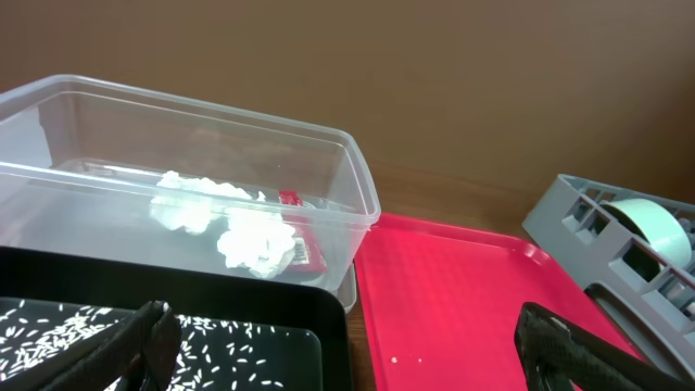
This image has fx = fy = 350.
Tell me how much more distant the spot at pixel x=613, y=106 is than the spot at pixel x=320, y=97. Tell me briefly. 97 mm farther.
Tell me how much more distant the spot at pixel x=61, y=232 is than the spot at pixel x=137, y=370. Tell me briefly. 169 mm farther.
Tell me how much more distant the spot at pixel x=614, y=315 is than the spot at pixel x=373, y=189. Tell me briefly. 111 mm farther.
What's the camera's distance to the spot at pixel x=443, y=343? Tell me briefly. 325 mm.
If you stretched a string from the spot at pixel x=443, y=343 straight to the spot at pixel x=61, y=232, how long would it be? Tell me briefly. Around 323 mm.
